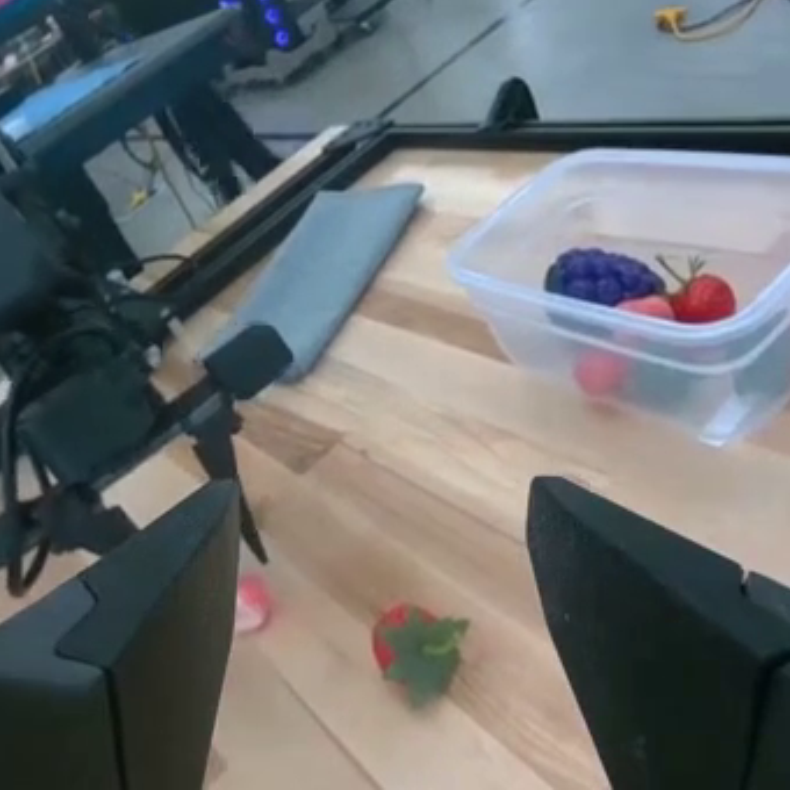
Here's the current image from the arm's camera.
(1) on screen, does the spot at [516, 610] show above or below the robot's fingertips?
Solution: below
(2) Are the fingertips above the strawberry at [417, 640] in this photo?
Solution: yes
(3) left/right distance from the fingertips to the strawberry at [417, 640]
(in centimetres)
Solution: right by 3.2 cm
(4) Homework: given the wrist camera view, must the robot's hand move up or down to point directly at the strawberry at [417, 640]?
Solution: down
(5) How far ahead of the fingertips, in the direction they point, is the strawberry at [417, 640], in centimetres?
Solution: 16.2 cm
